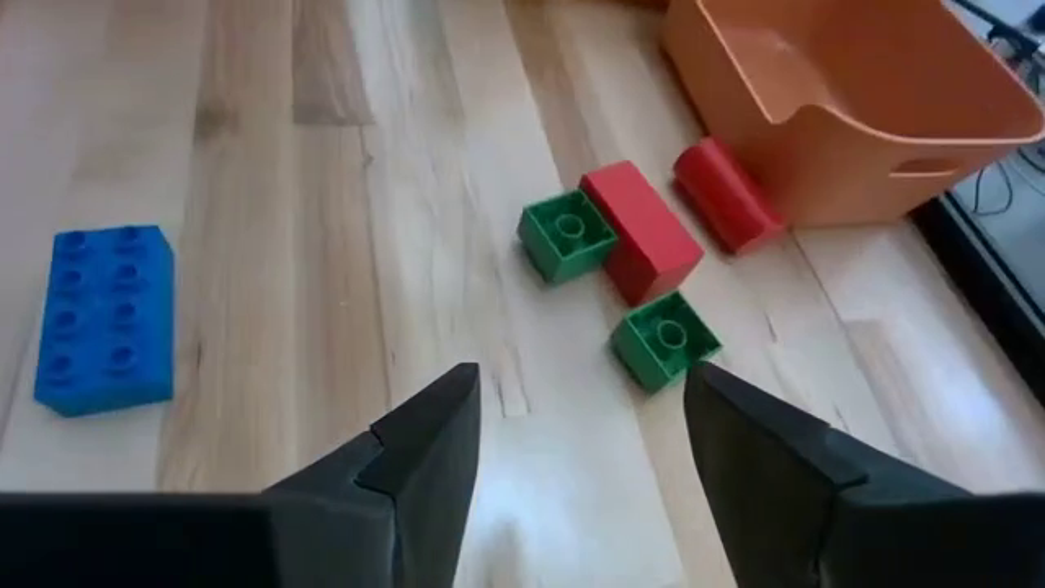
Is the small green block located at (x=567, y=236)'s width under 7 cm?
yep
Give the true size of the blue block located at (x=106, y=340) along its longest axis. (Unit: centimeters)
6 cm
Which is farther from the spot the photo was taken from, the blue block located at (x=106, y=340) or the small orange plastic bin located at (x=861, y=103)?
the small orange plastic bin
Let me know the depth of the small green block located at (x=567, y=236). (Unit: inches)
9 in
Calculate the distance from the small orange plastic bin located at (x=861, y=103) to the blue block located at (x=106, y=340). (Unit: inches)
17 in
